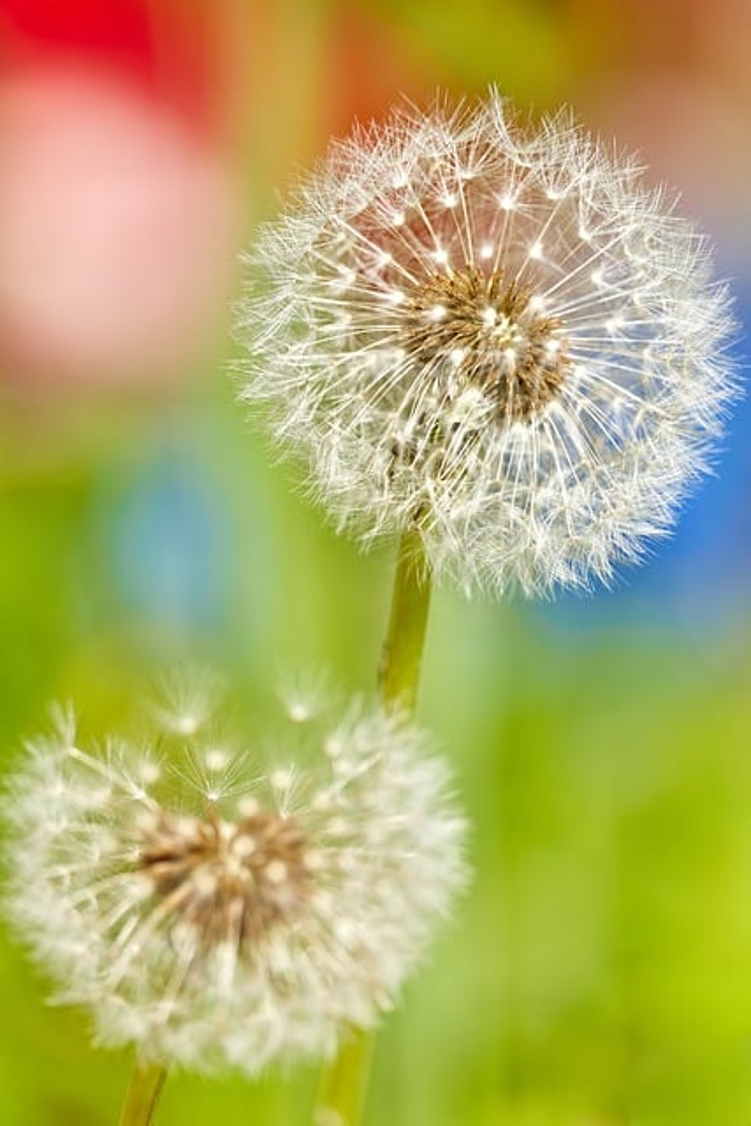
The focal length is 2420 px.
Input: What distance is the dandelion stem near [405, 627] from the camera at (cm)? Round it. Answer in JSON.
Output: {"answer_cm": 21}
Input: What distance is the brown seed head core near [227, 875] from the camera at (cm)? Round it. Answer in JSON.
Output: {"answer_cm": 21}
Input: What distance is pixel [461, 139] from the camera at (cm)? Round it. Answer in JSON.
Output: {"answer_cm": 25}
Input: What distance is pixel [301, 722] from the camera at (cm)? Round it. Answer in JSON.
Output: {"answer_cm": 24}
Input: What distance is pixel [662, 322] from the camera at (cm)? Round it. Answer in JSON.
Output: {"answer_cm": 24}
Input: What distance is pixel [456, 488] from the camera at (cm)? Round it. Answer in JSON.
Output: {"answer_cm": 22}
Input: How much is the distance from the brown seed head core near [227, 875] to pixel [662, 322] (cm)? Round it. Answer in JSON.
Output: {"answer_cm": 8}
